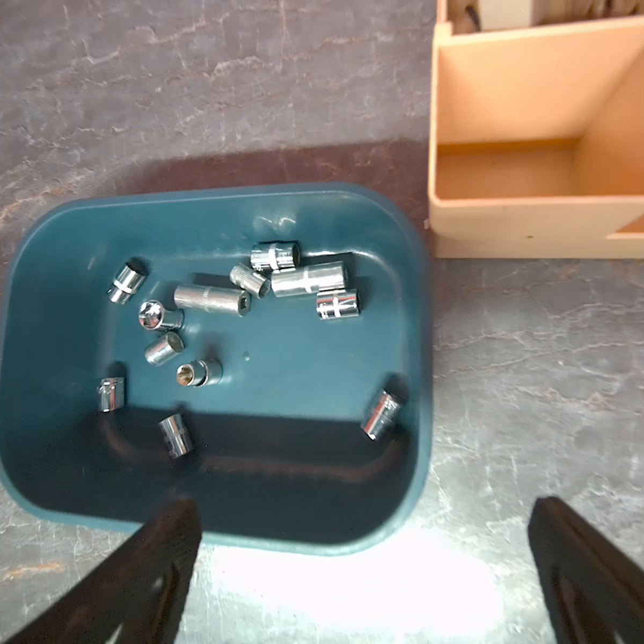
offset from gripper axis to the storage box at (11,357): left: 8 inches and down: 1 inch
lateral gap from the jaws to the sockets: left: 4 inches
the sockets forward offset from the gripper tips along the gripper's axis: 6 inches
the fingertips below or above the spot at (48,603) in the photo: above
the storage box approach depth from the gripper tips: 4 inches
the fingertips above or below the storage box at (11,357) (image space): below
